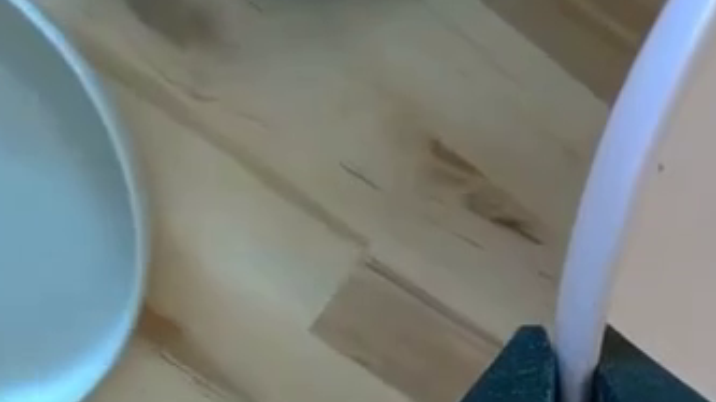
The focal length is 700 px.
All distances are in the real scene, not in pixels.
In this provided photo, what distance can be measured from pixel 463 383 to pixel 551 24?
13.5 centimetres

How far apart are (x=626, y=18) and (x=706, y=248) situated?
0.119 metres

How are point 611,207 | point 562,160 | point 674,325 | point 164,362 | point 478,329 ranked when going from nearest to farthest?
point 611,207, point 674,325, point 562,160, point 478,329, point 164,362

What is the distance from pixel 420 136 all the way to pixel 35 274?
6.08 inches

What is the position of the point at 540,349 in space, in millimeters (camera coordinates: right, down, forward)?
(25, 20, 91)

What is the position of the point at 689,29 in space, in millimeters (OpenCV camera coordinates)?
(41, -22, 82)

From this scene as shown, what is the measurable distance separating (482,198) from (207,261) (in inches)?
4.10

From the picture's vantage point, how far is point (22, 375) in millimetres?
299

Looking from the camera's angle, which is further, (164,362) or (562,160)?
(164,362)

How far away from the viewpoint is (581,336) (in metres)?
0.085

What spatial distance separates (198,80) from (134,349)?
10.9cm

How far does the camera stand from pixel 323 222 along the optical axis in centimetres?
25.5

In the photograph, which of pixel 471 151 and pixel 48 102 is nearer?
pixel 471 151

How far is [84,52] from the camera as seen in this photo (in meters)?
0.259

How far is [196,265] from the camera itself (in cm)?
27.2

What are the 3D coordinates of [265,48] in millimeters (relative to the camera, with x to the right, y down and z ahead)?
(-29, -50, 244)

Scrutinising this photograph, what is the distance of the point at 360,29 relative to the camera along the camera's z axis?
0.234m

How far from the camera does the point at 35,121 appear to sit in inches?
10.59

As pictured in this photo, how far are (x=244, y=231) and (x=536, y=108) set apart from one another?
4.46 inches

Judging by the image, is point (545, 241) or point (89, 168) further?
point (89, 168)

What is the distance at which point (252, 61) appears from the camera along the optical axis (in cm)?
24.6

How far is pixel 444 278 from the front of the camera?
0.823 ft

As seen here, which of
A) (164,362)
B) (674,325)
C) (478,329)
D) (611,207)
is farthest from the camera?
(164,362)
